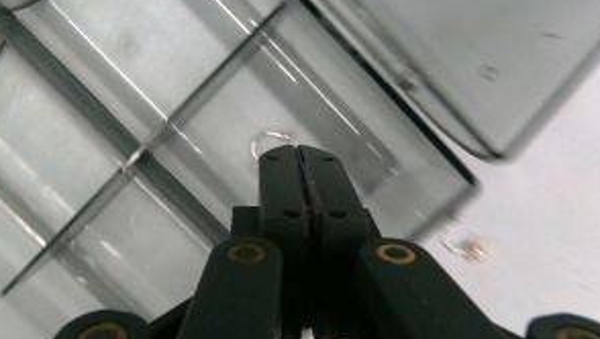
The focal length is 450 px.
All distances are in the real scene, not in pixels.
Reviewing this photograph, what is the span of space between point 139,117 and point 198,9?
0.128 ft

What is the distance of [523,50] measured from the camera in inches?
5.50

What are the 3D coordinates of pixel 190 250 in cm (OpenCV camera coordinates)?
(-3.8, 2.8, 14.9)

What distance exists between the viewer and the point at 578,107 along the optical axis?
0.144 m

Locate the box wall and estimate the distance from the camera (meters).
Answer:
[396, 141], 0.144 meters

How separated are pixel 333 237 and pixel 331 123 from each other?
0.072m

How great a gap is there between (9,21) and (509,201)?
0.167 m

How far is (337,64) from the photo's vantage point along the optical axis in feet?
0.454

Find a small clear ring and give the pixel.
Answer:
(270, 139)

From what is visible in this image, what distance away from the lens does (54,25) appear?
133 mm

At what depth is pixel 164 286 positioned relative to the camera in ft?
0.498

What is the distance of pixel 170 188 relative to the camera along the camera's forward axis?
145 millimetres

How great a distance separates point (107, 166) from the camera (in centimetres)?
14.2

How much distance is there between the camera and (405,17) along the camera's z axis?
0.449 ft

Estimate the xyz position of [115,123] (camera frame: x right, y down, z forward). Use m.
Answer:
(-0.060, -0.015, 0.139)

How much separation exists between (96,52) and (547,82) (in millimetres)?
140
